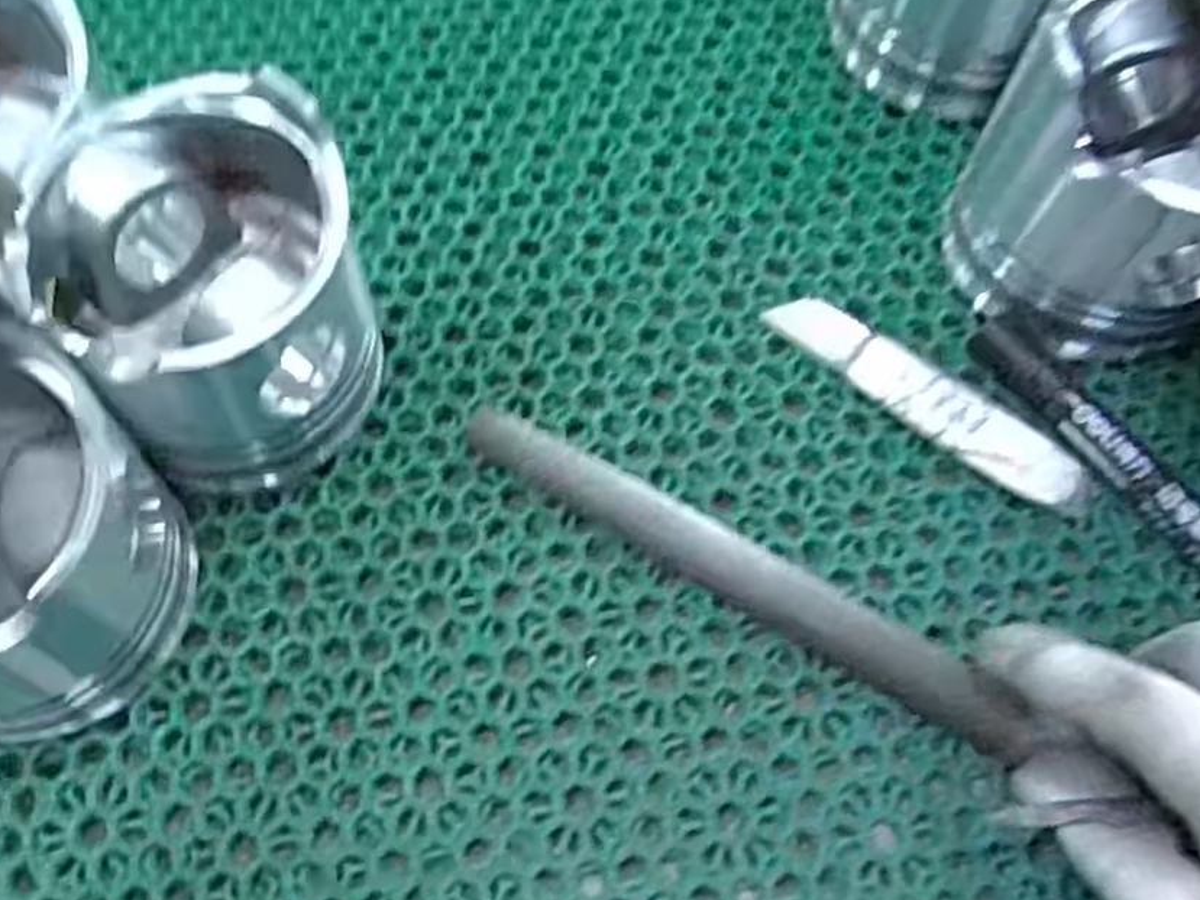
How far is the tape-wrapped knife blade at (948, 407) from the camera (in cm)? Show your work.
Edges: (773, 306), (1087, 507)
True size ≈ 11.9 cm
Size in pixels = sqrt((1087 - 773)^2 + (507 - 306)^2) = 373 px
Focal length ≈ 1070 px
Depth = focal length * true size / size in pixels = 1070 * 11.9 / 373 = 34.1 cm
